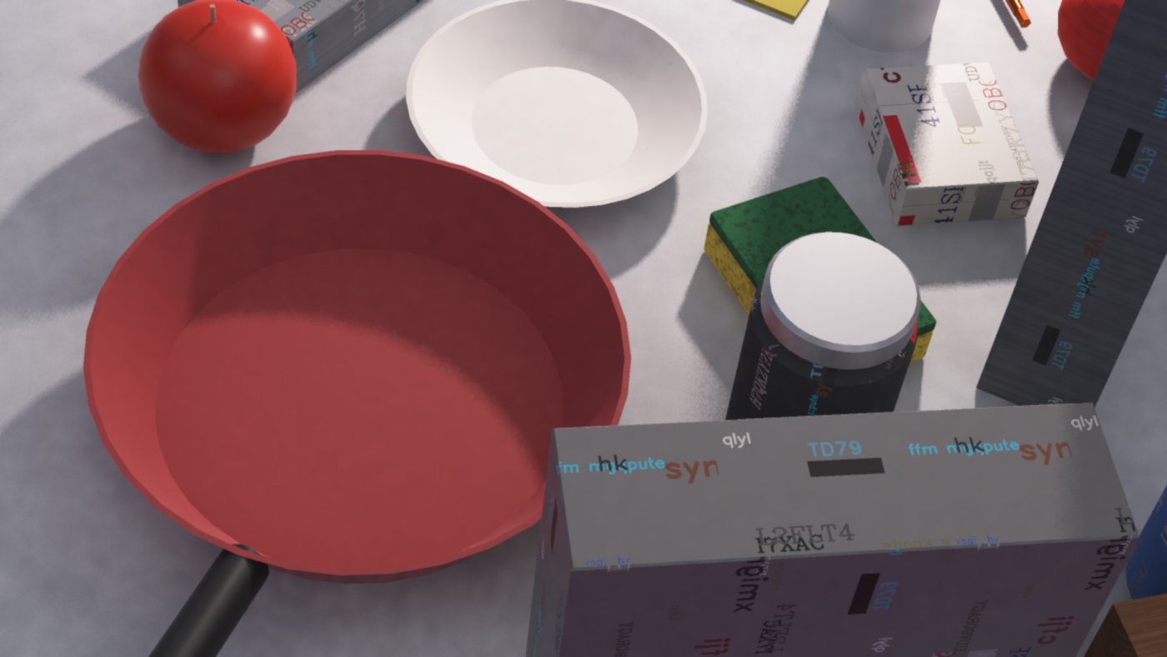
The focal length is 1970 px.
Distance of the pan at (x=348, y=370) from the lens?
0.913 m
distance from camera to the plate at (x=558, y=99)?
1.038 m
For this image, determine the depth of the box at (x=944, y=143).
1.006 m
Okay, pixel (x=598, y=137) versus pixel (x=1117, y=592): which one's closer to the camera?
pixel (x=1117, y=592)
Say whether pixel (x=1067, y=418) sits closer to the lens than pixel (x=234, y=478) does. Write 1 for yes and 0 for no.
1
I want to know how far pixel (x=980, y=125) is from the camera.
1.017 m
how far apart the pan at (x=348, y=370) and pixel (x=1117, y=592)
0.362 m
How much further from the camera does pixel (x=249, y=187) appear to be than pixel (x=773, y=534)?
0.249 m
